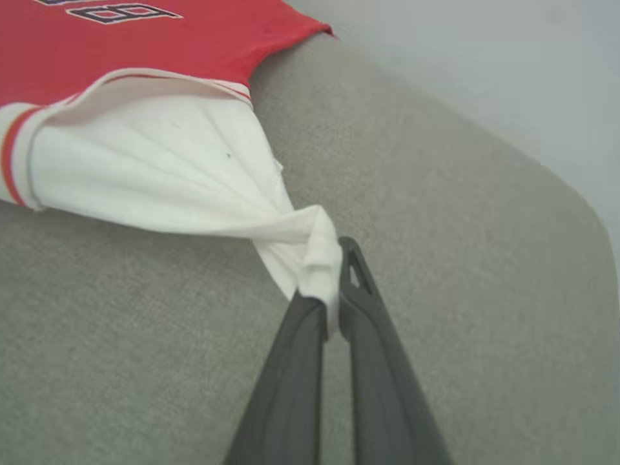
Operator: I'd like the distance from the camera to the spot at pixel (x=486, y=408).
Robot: It's roughly 18.7 cm from the lens.
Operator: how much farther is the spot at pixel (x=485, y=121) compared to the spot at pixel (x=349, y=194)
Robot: That's about 24.7 cm.
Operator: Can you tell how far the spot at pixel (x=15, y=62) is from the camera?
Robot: About 17.4 cm from the camera.
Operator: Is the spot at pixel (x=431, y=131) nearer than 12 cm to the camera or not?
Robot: no
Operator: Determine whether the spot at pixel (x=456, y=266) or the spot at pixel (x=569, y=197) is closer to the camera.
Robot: Should be the spot at pixel (x=456, y=266).
